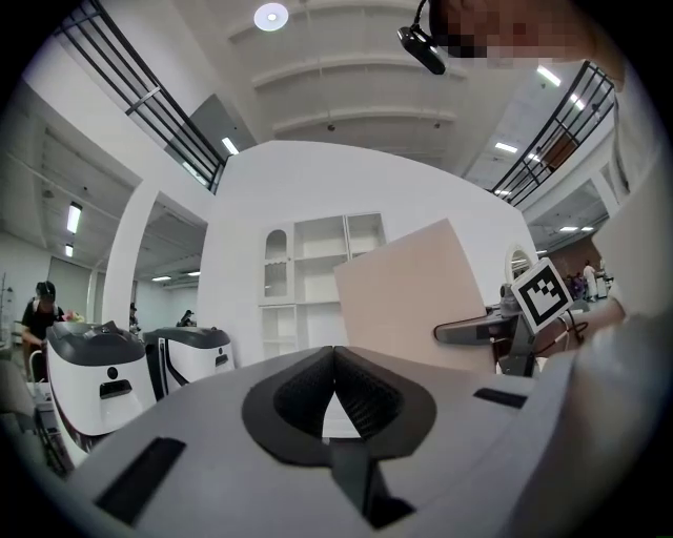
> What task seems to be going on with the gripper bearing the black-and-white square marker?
The gripper appears to be holding or handling a flat, beige-pink panel.
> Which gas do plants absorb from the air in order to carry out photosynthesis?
Plants absorb carbon dioxide from the air for photosynthesis.
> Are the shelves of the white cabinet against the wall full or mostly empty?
The shelves of the white cabinet appear mostly empty.
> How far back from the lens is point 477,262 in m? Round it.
1.2 meters from the camera.
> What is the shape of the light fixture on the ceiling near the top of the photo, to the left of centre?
The light fixture is round.
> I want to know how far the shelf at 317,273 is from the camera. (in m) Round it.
The shelf at 317,273 sits about 1.3 meters away.
